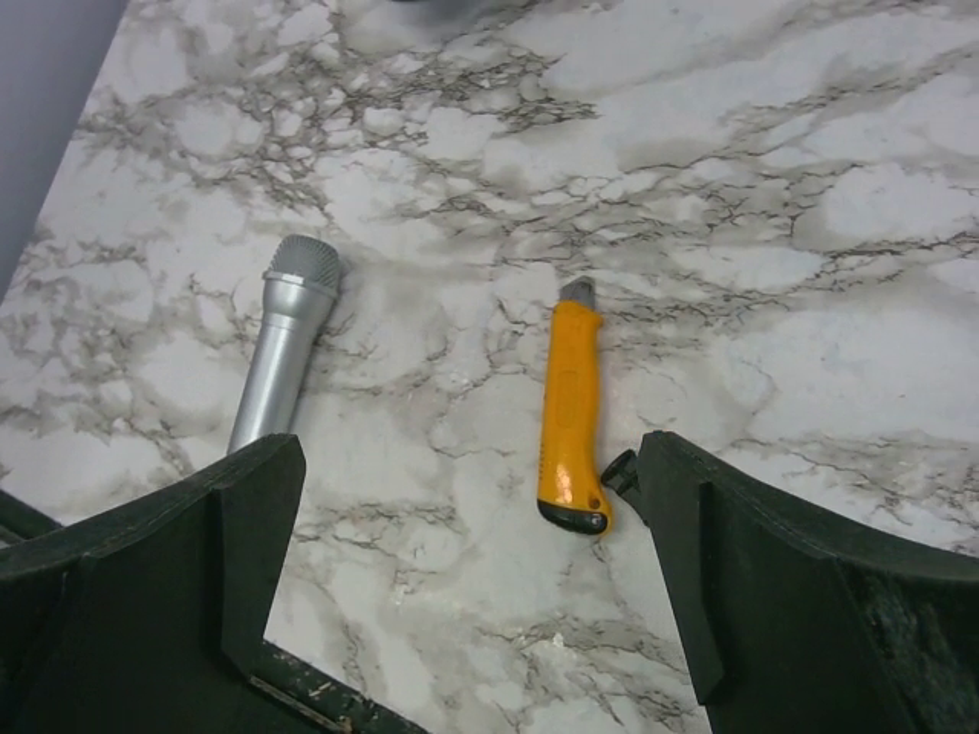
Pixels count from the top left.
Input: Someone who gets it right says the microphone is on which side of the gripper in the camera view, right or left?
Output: left
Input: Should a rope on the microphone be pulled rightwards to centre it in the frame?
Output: yes
